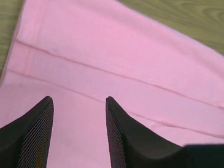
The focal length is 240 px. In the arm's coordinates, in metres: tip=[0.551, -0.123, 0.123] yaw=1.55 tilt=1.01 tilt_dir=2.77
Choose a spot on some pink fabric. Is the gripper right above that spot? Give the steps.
Pink fabric: at (135, 68)
Going straight down, the gripper lands at: (33, 91)
Gap right in the image ≈ 0.129 m
Gap up in the image ≈ 0.024 m
Image right, in the arm's axes = (cos(yaw), sin(yaw)) = (cos(1.55), sin(1.55)) = (0.021, 1.000)
Image up, in the arm's axes = (-sin(yaw), cos(yaw)) = (-1.000, 0.021)
Move = gap right × image right + gap up × image up = 0.129 × (0.021, 1.000) + 0.024 × (-1.000, 0.021) = (-0.021, 0.130) m
Goal = tip + move = (0.551, -0.123) + (-0.021, 0.130) = (0.530, 0.007) m
Length of the move = √((-0.021)² + 0.130²) = 0.132 m
Lined up (within 0.02 m)? 0.132 ≥ 0.02, so no
